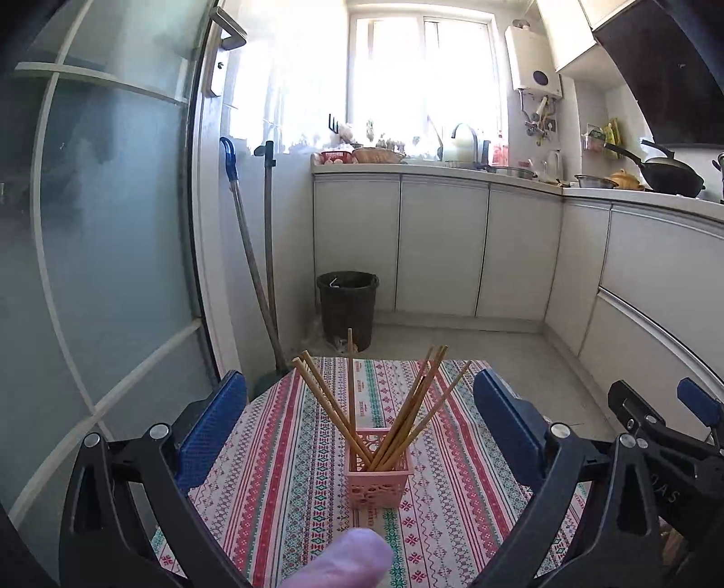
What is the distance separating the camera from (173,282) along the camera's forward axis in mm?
354

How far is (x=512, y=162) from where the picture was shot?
1.457 meters

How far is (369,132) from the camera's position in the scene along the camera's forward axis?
161.0cm

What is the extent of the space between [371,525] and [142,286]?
43.4 centimetres

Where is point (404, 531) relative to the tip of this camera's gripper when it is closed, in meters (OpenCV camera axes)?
(0.054, 0.267, 0.128)

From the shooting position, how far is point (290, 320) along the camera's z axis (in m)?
1.074

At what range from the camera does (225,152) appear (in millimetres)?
545

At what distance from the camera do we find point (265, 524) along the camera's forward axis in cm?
25.5

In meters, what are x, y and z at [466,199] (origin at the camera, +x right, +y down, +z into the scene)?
(0.459, -0.422, 1.122)

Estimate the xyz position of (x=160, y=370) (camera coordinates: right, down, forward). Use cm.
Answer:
(-28.5, 10.7, 31.0)

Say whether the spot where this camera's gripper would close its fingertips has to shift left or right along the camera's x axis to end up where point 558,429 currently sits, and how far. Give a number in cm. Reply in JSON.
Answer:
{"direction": "right", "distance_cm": 5.9}

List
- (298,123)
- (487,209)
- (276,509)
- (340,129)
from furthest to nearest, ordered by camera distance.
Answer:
(340,129)
(487,209)
(298,123)
(276,509)

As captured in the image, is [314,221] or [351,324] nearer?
[351,324]

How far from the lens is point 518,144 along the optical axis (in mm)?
1413

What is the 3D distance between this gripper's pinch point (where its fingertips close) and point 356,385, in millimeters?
450

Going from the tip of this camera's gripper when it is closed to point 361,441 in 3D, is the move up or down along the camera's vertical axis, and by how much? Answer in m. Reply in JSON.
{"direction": "down", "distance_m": 0.149}

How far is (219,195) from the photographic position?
22.17 inches

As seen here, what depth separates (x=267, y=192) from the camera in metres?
0.639

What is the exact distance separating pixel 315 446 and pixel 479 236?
1100 mm

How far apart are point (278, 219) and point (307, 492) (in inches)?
32.72

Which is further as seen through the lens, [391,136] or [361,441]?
[391,136]

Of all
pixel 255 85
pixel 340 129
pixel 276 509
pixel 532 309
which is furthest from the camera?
pixel 340 129

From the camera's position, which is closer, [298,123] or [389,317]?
[298,123]

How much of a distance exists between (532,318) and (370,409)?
1.158m

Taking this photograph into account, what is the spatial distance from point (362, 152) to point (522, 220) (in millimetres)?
825

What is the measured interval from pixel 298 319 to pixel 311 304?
18.2cm

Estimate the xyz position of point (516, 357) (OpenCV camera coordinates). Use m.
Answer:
(0.698, 0.281, 1.104)
